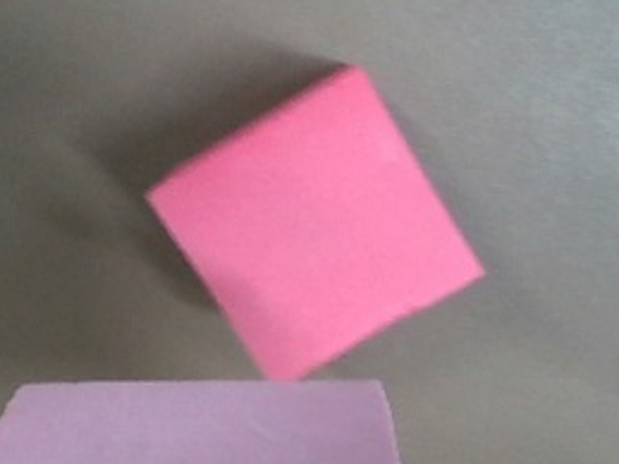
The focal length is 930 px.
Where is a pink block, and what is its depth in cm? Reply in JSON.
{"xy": [309, 218], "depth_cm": 22.0}
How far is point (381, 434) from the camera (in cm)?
13.0
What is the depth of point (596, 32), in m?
0.266
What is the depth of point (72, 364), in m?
0.295
